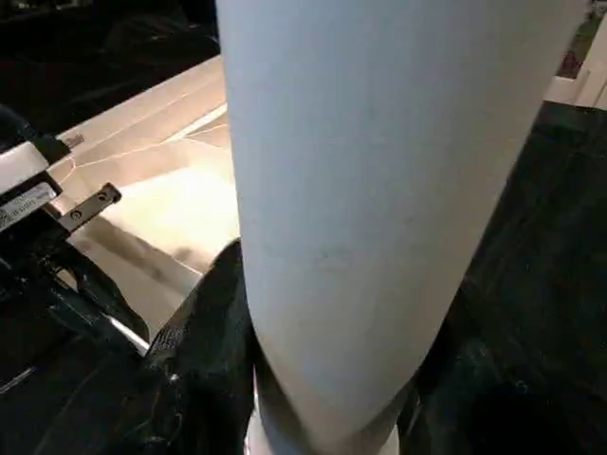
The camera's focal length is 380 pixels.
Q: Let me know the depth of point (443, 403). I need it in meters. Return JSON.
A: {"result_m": 0.074}
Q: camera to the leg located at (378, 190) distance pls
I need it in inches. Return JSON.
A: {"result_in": 1.8}
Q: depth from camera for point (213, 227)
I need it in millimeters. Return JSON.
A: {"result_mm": 315}
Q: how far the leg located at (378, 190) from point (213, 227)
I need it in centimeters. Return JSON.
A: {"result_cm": 28.2}
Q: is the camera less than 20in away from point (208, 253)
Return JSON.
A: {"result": true}
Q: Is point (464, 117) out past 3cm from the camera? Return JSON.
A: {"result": true}
